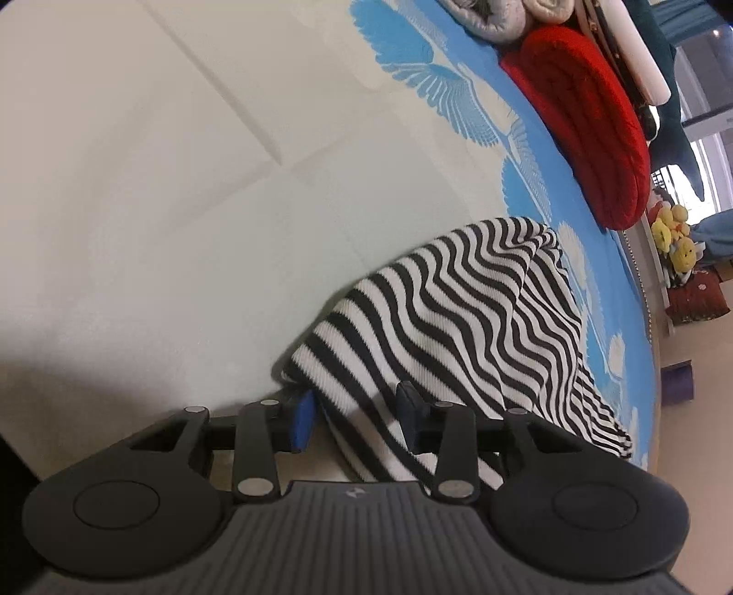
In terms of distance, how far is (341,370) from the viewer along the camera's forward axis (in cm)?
15.0

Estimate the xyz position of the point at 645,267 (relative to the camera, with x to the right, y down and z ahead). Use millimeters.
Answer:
(1323, -178, 1163)

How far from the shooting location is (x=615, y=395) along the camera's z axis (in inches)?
21.36

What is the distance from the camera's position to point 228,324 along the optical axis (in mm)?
147

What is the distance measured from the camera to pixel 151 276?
13.0 centimetres

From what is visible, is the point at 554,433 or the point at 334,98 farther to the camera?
the point at 334,98

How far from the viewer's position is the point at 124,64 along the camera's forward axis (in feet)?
0.427

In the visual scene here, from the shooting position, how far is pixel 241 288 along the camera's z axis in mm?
155

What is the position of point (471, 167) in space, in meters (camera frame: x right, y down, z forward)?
(0.118, -0.146, 0.327)

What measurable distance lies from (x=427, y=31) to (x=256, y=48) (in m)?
0.357

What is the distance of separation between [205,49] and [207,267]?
6.42 inches

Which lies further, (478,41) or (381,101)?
(478,41)

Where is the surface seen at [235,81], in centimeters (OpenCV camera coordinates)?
(-8.1, -14.6, 17.7)

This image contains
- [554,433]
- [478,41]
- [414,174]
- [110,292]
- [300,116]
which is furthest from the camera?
[478,41]

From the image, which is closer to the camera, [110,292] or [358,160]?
[110,292]

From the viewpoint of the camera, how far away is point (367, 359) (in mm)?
157

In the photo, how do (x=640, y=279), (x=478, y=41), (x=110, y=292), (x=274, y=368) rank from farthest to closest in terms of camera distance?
1. (x=640, y=279)
2. (x=478, y=41)
3. (x=274, y=368)
4. (x=110, y=292)

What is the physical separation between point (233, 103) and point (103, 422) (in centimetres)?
18.7

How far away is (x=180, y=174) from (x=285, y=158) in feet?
0.214

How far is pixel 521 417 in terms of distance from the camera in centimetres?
9.0

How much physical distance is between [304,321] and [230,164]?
9.5 centimetres

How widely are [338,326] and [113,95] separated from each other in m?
0.183

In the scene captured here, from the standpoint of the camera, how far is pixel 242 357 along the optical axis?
0.483 feet
